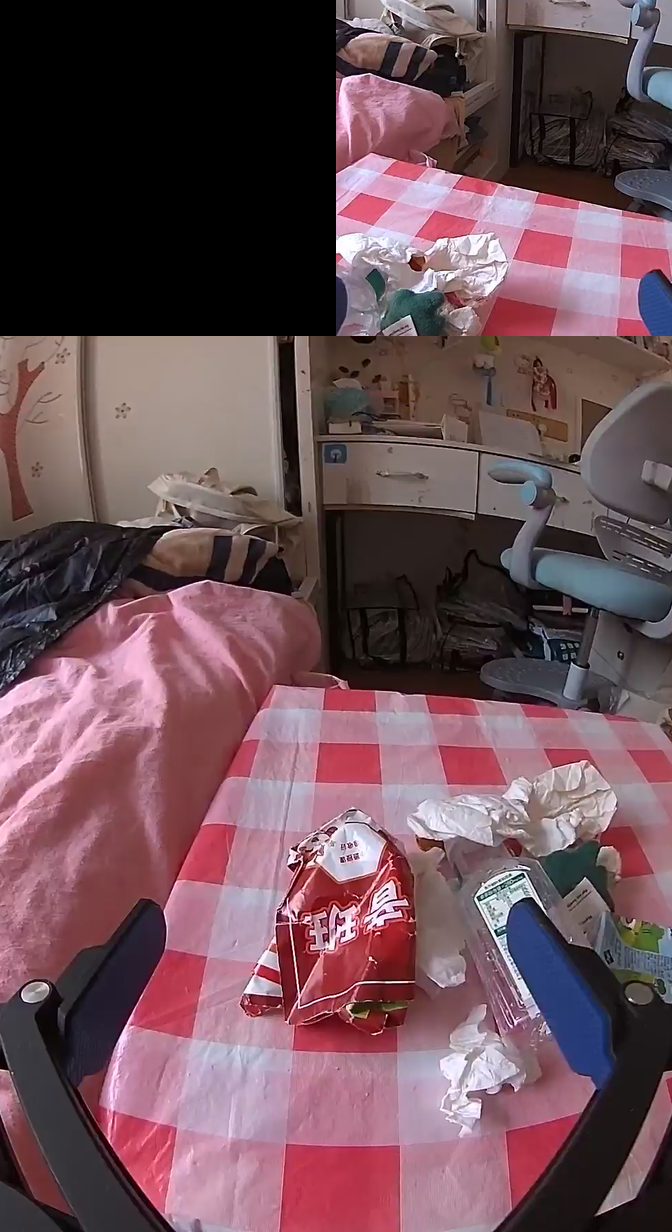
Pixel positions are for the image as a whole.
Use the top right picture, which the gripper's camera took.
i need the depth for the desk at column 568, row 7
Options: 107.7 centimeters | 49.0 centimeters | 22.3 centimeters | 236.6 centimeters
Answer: 107.7 centimeters
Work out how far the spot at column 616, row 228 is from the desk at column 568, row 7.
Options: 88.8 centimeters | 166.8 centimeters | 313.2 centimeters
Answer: 88.8 centimeters
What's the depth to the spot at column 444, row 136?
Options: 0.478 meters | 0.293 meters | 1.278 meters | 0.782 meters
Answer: 0.782 meters
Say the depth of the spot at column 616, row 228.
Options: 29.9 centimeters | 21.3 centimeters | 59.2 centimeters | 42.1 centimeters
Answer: 42.1 centimeters
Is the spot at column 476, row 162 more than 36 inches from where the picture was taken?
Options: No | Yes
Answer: Yes
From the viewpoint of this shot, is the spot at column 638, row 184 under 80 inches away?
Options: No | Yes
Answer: Yes
